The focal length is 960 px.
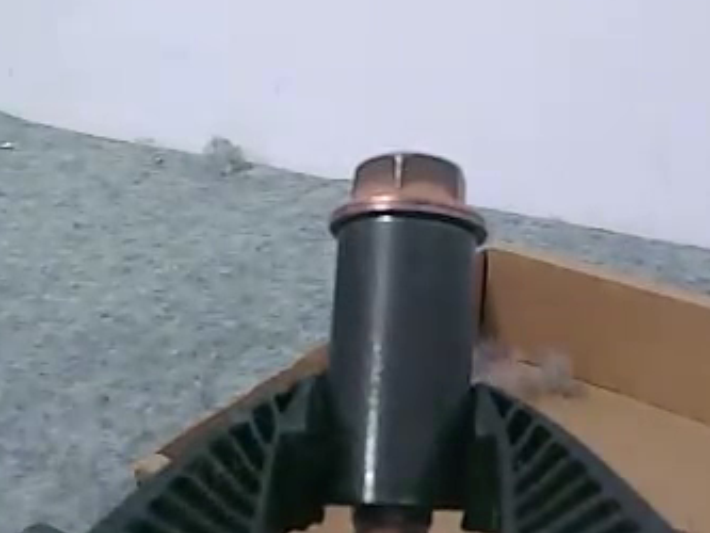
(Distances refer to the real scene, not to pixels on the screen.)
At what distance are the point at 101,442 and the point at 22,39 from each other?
434 mm

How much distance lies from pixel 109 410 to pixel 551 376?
0.502ft

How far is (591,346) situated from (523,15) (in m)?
0.214

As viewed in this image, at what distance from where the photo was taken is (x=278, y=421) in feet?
0.365

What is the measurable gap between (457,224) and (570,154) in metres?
0.383

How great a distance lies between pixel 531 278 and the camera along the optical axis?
1.097ft

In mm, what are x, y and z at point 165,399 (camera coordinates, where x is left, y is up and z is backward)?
(67, -47, -353)

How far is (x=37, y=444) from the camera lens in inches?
12.96

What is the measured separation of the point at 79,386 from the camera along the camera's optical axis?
0.362 m

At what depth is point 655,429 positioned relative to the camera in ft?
1.020

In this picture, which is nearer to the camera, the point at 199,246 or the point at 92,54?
the point at 199,246

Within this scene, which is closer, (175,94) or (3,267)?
(3,267)

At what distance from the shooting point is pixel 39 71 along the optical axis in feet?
2.237

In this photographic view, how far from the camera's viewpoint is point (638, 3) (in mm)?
442

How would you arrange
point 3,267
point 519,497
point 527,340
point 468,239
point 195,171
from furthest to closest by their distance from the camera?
point 195,171
point 3,267
point 527,340
point 468,239
point 519,497

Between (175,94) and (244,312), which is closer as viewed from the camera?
(244,312)

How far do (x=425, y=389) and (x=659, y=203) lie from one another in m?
0.385

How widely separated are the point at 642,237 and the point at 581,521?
1.341 ft

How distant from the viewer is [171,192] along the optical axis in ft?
1.836

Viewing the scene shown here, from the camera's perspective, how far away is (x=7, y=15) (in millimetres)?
679

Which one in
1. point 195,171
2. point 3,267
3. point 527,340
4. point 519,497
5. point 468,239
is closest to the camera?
point 519,497

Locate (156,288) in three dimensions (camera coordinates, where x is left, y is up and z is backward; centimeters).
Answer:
(8.7, -1.0, -44.0)

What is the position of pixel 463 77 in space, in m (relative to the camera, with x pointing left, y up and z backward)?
(-0.058, 0.101, -0.507)
